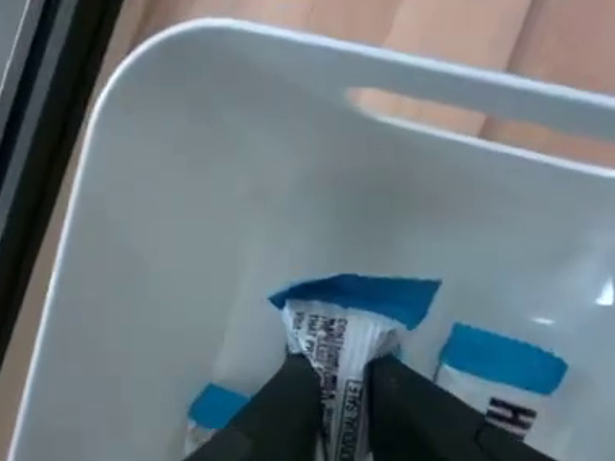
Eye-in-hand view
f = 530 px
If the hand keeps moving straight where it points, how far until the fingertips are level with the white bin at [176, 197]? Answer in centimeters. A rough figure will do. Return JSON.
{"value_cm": 3}

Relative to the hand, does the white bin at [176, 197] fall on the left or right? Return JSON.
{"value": "left"}

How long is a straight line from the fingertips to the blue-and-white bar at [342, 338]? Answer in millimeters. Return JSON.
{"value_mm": 16}

